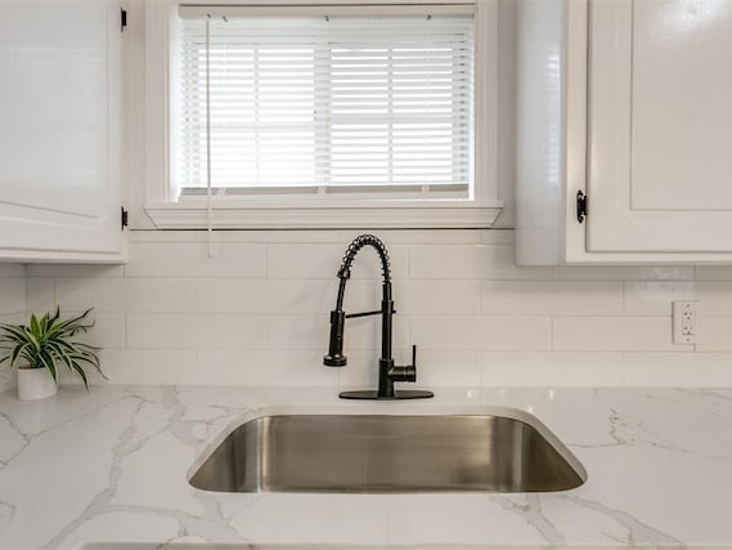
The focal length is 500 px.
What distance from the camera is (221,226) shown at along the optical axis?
141cm

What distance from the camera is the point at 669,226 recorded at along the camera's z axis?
1040 mm

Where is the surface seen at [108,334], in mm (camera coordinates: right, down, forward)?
(-727, 167, 1427)

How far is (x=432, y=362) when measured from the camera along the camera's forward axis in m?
1.39

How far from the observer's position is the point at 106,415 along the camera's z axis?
1.14 meters

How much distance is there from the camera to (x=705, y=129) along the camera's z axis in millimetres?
1029

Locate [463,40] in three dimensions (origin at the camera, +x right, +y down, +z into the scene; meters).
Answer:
(0.29, -0.69, 1.47)

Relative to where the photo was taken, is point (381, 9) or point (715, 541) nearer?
point (715, 541)

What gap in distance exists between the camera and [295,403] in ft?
4.12

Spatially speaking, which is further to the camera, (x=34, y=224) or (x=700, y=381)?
(x=700, y=381)

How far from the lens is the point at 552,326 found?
138 centimetres

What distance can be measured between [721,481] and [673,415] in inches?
14.6

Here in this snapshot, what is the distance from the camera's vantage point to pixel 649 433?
39.7 inches

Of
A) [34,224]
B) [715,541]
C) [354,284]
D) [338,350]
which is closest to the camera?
[715,541]

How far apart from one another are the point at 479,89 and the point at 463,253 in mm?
459

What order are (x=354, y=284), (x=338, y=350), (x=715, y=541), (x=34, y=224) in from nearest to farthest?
(x=715, y=541)
(x=34, y=224)
(x=338, y=350)
(x=354, y=284)

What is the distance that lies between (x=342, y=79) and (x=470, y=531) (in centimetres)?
126

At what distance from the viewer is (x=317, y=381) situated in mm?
1405

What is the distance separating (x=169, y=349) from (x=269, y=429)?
0.41 m

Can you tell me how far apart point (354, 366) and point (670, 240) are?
82 cm

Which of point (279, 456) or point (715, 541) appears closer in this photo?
point (715, 541)

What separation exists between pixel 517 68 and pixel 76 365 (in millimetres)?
1403

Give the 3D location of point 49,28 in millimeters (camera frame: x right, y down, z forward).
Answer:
(-637, -495, 1019)
